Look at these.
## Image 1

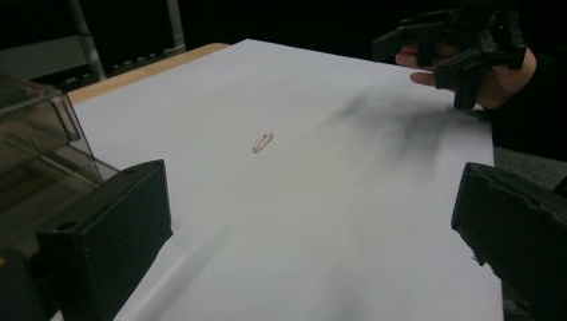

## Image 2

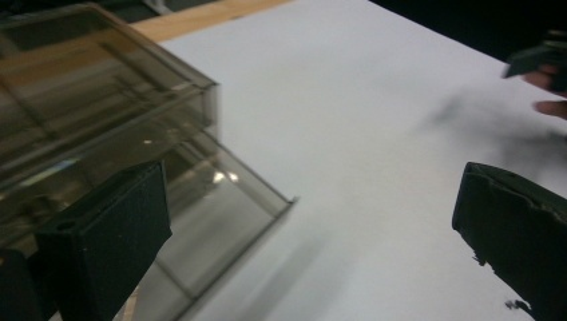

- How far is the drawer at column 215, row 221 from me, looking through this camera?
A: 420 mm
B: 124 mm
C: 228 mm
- C
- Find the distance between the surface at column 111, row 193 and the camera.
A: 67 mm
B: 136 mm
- A
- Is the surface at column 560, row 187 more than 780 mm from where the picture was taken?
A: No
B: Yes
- A
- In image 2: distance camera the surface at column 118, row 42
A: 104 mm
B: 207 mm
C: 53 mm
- B
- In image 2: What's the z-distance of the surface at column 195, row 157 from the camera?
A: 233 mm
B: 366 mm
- A
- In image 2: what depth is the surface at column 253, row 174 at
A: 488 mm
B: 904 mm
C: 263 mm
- C
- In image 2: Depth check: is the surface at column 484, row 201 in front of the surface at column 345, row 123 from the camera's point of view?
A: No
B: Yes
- B
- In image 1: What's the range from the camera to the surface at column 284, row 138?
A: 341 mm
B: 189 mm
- A
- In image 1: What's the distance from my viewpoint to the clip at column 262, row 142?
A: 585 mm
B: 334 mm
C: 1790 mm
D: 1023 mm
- B
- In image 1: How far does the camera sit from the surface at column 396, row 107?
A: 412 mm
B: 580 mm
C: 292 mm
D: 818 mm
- A
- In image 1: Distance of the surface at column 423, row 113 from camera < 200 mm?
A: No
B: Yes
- A
